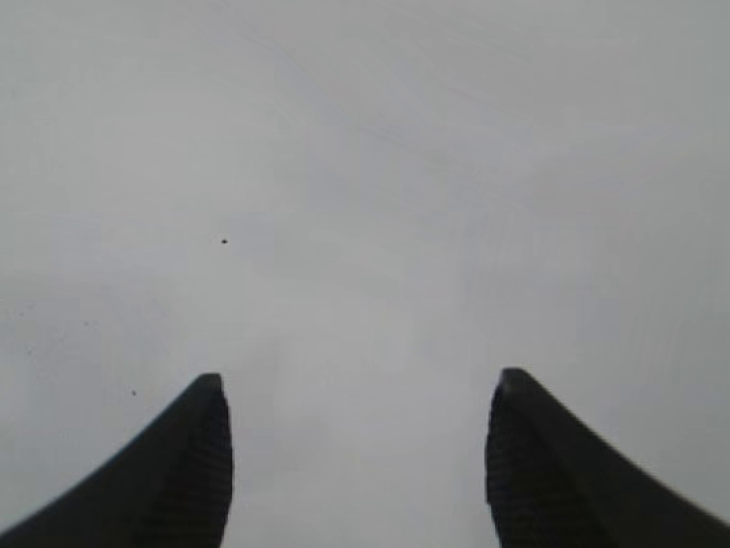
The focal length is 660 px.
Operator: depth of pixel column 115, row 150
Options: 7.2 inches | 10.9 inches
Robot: 10.9 inches
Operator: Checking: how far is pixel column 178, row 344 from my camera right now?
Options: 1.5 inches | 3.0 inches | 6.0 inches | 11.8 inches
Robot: 11.8 inches
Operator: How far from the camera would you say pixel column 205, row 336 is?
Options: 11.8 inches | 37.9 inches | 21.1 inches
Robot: 11.8 inches
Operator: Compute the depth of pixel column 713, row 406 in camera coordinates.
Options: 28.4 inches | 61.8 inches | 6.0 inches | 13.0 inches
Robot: 13.0 inches
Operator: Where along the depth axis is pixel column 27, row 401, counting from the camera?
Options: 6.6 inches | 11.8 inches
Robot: 11.8 inches
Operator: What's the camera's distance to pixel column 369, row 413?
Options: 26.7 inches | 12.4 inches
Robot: 12.4 inches
